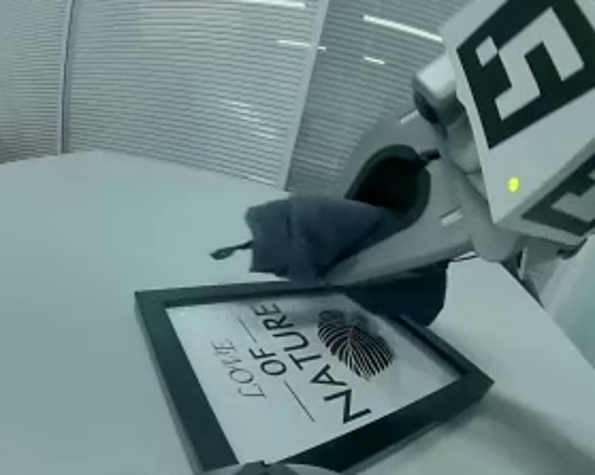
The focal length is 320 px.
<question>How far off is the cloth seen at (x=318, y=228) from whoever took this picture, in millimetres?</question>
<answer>About 193 millimeters from the camera.</answer>
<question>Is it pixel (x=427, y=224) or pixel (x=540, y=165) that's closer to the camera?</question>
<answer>Pixel (x=540, y=165) is closer to the camera.</answer>
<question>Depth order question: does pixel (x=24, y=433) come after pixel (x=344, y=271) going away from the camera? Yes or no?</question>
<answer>No.</answer>
